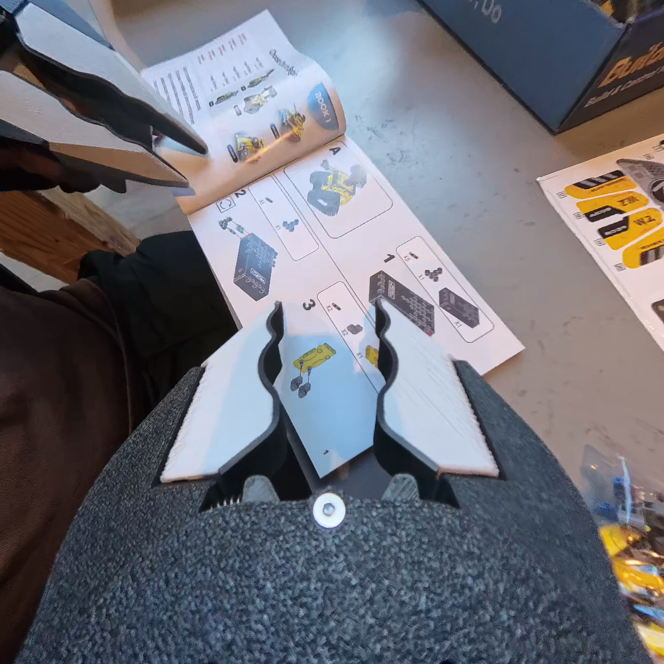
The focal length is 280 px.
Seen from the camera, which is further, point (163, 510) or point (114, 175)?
point (114, 175)

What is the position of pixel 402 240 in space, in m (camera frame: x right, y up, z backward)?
(0.045, 0.059, -0.178)

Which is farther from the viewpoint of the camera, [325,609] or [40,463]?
[40,463]

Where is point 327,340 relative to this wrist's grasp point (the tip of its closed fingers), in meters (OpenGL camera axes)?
(-0.002, -0.019, -0.009)

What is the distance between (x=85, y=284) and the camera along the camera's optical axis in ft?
1.009

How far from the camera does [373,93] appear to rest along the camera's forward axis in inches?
8.63

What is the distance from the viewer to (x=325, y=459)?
142 millimetres

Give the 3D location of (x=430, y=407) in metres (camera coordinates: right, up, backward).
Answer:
(0.027, -0.021, -0.078)

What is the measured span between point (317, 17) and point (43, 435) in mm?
400

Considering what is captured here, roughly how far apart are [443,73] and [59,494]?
40.7 centimetres

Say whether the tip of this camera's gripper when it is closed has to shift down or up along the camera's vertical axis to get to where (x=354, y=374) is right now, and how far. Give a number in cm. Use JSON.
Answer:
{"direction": "down", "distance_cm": 3.7}

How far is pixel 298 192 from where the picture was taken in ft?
0.638

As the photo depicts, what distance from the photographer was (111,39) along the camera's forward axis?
0.268 m

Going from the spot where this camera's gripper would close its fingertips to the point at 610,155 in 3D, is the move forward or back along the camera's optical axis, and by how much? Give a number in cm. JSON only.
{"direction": "forward", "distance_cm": 3.2}

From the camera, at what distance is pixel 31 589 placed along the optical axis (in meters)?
0.164

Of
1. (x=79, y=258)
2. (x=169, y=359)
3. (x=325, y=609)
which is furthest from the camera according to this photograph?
(x=79, y=258)

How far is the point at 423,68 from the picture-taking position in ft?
0.732

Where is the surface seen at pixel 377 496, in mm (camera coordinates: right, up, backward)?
(23, -81, -137)

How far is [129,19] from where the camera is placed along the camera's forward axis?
0.275 meters

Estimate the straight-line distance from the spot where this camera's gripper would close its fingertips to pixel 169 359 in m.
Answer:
0.205

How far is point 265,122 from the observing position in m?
0.183

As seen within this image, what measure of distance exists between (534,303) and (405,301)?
73mm

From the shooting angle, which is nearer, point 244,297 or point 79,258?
point 244,297

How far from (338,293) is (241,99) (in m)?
0.162

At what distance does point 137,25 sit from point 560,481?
1.504 ft

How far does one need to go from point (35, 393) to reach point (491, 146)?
357 mm

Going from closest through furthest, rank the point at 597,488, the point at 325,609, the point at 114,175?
the point at 325,609 < the point at 597,488 < the point at 114,175
